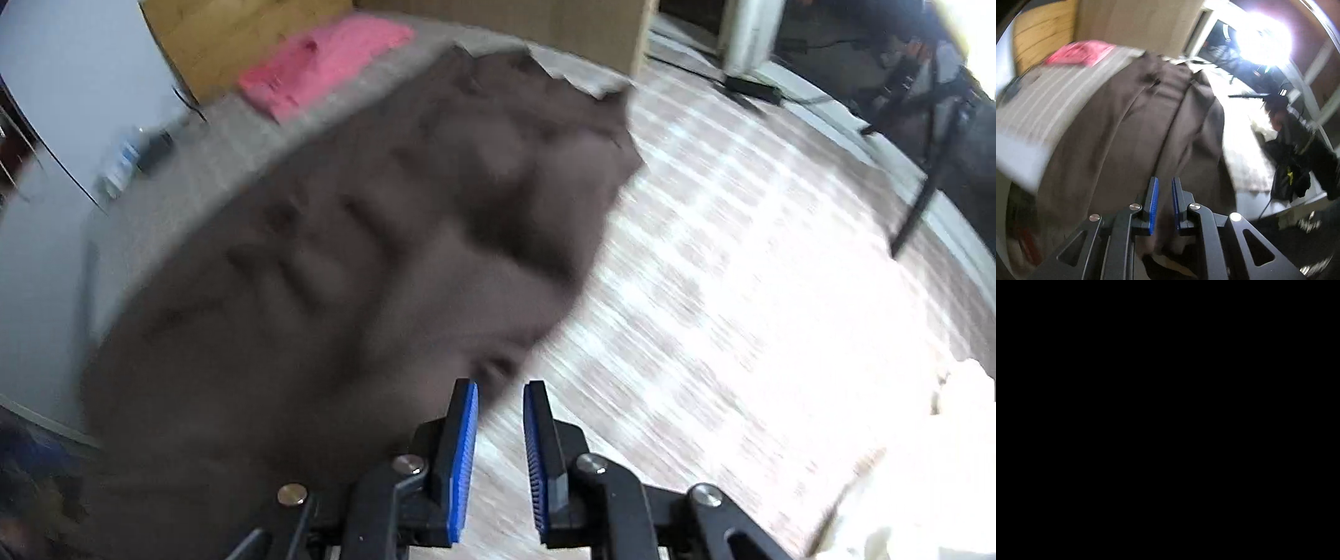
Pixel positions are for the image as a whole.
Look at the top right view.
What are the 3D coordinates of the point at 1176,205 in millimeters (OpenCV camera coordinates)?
(7, 42, 86)

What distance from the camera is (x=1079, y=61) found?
26.3cm

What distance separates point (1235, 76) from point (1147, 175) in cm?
77.6

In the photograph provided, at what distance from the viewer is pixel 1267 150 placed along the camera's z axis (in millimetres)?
378

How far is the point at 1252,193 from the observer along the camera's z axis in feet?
0.87

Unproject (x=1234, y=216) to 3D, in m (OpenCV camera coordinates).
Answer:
(0.040, 0.042, 0.063)

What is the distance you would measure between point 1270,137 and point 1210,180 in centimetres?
32.0

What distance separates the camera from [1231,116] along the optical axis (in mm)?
374

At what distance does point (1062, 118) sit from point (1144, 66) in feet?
0.85

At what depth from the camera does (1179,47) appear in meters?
0.46

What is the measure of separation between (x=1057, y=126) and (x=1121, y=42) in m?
0.51

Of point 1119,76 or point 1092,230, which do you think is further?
point 1119,76

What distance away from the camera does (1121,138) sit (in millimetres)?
209

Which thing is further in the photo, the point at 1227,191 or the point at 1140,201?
the point at 1227,191

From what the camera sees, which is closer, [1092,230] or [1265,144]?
[1092,230]

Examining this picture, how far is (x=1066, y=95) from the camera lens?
0.665 feet

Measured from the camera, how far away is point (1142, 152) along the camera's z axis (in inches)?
8.34
